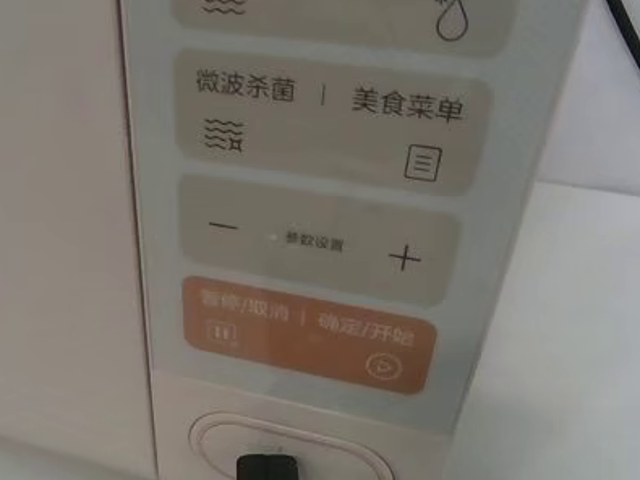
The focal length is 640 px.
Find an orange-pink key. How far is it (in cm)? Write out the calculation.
Location: (307, 334)
Edges: (184, 309), (432, 360)
Size in pixels = √((432 − 184)² + (360 − 309)²) = 253 px
Real size ≈ 5.9 cm
Depth = focal length × real size ÷ size in pixels = 640 × 5.9 ÷ 253 = 14.9 cm
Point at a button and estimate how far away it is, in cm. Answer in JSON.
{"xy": [337, 474], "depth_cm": 17.1}
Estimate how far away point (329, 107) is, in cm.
11.7
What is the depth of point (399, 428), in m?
0.156
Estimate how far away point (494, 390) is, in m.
0.259
